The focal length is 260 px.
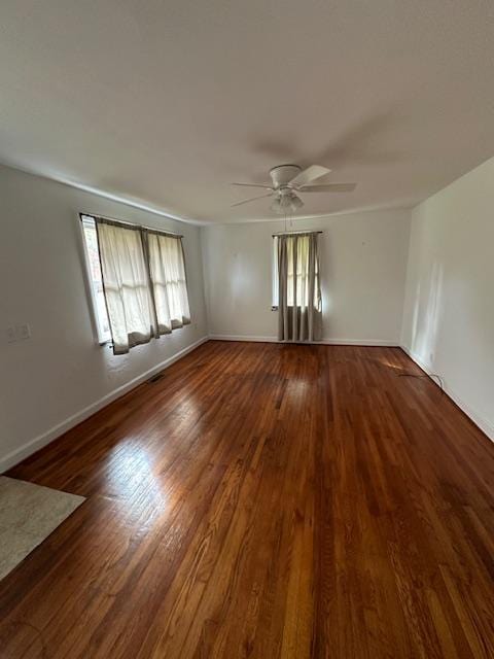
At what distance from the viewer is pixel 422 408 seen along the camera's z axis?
2.76 m

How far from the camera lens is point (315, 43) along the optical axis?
1.03 meters

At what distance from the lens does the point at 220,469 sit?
6.63ft

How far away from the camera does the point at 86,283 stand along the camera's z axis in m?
2.77

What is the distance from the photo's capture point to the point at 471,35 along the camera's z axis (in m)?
1.00

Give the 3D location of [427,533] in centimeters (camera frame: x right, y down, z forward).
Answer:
(101, 114, 148)

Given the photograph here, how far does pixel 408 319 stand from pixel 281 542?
4.07m

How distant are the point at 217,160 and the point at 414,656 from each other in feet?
9.52

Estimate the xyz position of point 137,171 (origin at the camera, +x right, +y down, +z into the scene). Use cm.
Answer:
(-94, -136, 227)

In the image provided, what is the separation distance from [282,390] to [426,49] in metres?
2.92

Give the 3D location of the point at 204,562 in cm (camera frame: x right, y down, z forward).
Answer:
(-22, 121, 137)

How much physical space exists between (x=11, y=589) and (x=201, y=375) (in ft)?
8.84

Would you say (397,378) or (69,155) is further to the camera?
(397,378)

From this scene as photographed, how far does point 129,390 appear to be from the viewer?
3.40 m

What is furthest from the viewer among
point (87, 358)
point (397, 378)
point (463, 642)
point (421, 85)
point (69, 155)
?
point (397, 378)

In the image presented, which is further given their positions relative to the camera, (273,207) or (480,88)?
(273,207)

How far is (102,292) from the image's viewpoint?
2.95 m

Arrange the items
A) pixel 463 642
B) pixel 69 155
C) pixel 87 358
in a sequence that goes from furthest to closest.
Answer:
1. pixel 87 358
2. pixel 69 155
3. pixel 463 642

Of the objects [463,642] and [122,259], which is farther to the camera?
[122,259]

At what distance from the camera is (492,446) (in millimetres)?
2170

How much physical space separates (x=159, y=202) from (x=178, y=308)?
1.65 meters

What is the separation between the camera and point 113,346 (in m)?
3.02

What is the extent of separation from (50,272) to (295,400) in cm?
278
